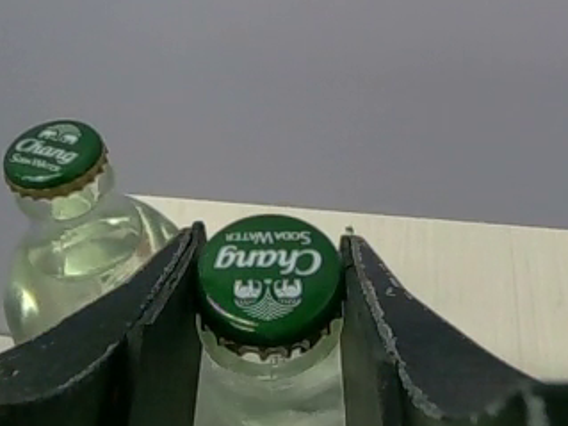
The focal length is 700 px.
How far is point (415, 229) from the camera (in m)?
0.392
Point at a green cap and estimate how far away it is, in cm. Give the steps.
Pixel: (267, 268)
Endpoints: (200, 281), (340, 281)
Size in the image = 340 - 200 = 140 px
Physical size ≈ 2.3 cm
Depth = focal length * physical size / size in the image = 700 * 2.3 / 140 = 11.5 cm
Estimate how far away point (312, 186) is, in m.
0.542
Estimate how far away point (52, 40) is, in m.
0.489
